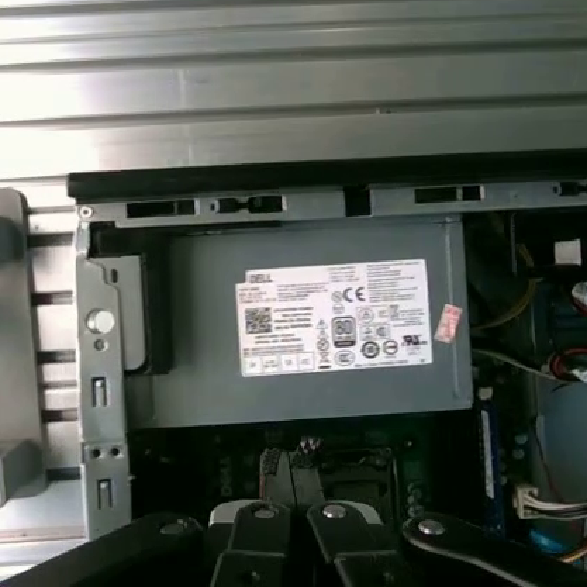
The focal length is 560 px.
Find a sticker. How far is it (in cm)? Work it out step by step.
Position in the image: (348, 316)
Endpoints: (238, 324), (429, 311)
Size in pixels = √((429 - 238)² + (324 - 311)²) = 191 px
True size ≈ 7.8 cm
Depth = focal length × true size / size in pixels = 560 × 7.8 / 191 = 22.9 cm
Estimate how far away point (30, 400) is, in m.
0.369
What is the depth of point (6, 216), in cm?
37.4
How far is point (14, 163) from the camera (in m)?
0.379
